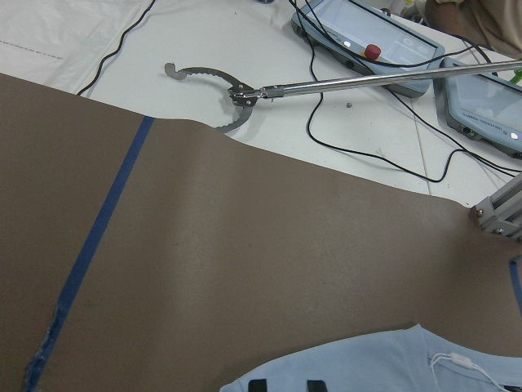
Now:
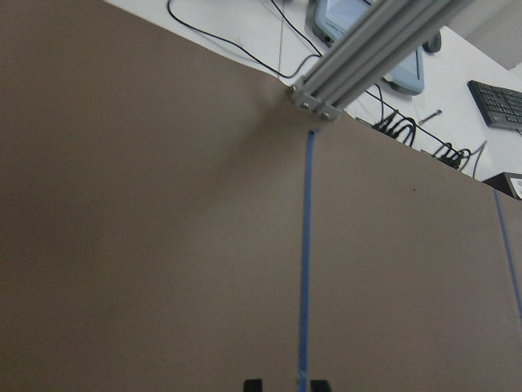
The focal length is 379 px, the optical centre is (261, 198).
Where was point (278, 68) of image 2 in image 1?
[425, 172]
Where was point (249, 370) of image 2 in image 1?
out of view
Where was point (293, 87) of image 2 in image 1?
[478, 211]
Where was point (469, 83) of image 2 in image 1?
out of view
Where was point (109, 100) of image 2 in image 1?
[304, 267]
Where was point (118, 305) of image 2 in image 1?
out of view
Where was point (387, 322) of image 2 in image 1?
out of view
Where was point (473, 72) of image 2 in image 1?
out of view
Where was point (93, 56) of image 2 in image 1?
[279, 220]
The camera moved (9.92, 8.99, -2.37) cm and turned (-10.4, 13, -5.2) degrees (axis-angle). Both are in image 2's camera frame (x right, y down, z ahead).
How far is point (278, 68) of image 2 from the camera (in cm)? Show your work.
Match in image 1: (425, 172)
Lens distortion: small
With the camera's turn undone = (425, 172) rotated by (10.4, -13, 5.2) degrees = (338, 116)
Shift in x = 338 - 278 = 60 px
Pixels from centre = 338 - 261 = 77 px
Depth = (focal length * move right - pixels from centre * move ahead) / shift = (379 * 9.92 - 77 * (-2.37)) / 60 = (3759.68 - (-182.49)) / 60 = 3942.17 / 60 = 65.7 cm
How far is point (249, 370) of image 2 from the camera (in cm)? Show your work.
Match in image 1: out of view, so can't triangulate
Depth ~ 31.7 cm
